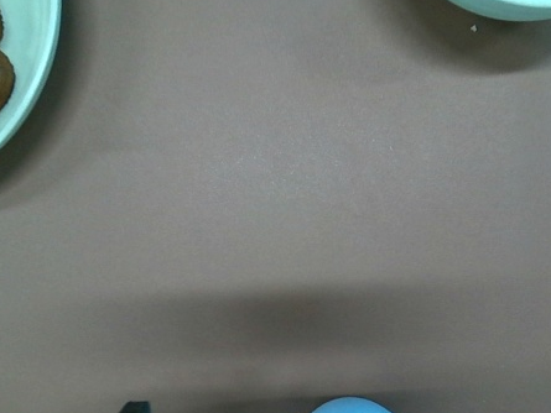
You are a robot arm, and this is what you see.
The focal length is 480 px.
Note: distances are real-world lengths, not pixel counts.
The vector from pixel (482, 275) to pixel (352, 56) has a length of 5.0 in.
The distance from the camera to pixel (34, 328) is 9.8 in.
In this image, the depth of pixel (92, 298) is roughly 9.7 in.
